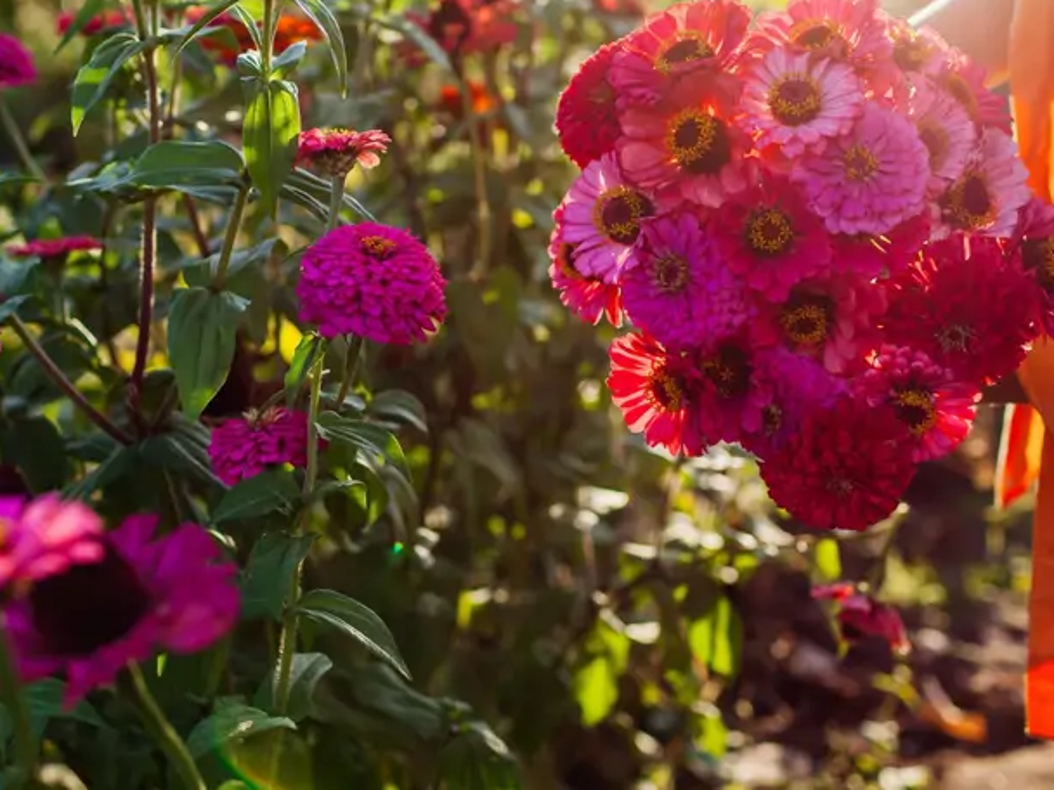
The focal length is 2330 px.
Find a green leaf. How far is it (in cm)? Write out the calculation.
Pixel: (201, 342)
Endpoints: (193, 414), (208, 291)
Apparent size = sqrt((208 - 193)**2 + (414 - 291)**2) = 124 px
Real size ~ 6.7 cm
Distance from the camera = focal length * real size / apparent size = 2330 * 6.7 / 124 = 125.9 cm
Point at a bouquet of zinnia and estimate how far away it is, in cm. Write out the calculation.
Pixel: (806, 243)
Endpoints: (598, 51), (973, 404)
Apparent size = sqrt((973 - 598)**2 + (404 - 51)**2) = 515 px
Real size ~ 26.1 cm
Distance from the camera = focal length * real size / apparent size = 2330 * 26.1 / 515 = 118.1 cm
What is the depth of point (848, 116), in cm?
114.1
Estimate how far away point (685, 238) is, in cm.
116.2
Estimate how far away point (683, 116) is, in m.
1.174
